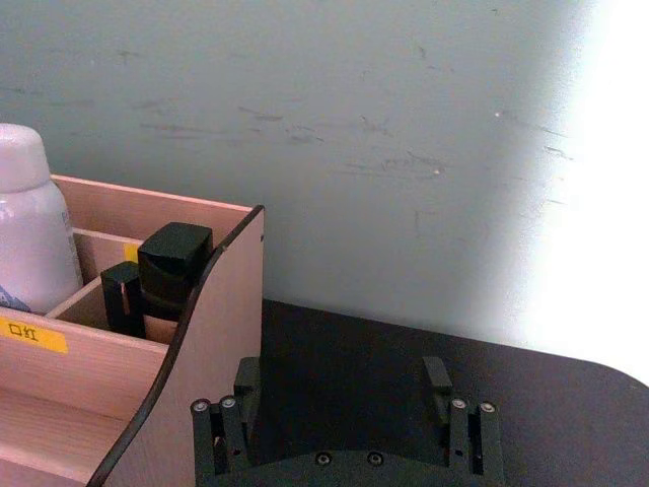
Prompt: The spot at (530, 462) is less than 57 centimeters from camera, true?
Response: yes

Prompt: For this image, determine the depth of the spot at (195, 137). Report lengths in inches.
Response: 14.4 inches

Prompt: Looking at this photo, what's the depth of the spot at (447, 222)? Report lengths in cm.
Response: 35.7 centimeters

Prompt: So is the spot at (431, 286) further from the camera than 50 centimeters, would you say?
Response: no

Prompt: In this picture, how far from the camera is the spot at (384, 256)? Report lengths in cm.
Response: 38.4 centimeters

